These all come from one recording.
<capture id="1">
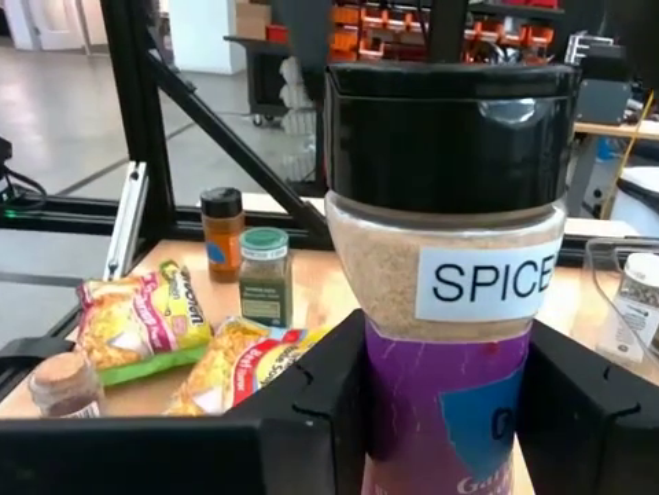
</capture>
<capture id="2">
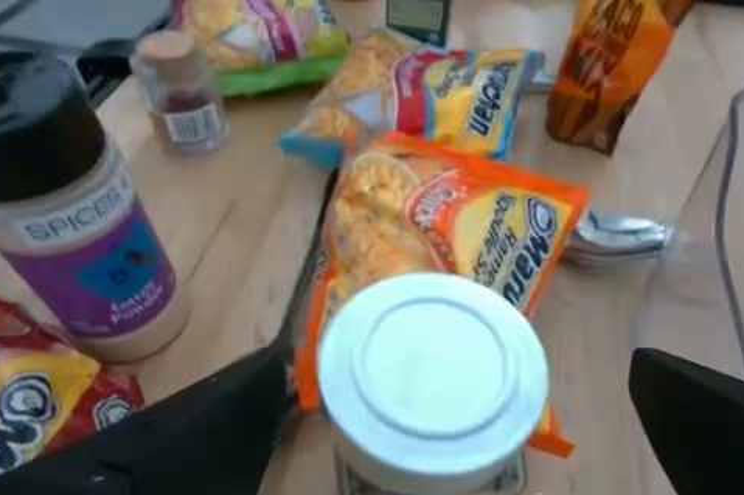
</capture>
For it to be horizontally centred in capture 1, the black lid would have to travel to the left.
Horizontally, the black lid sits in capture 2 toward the left.
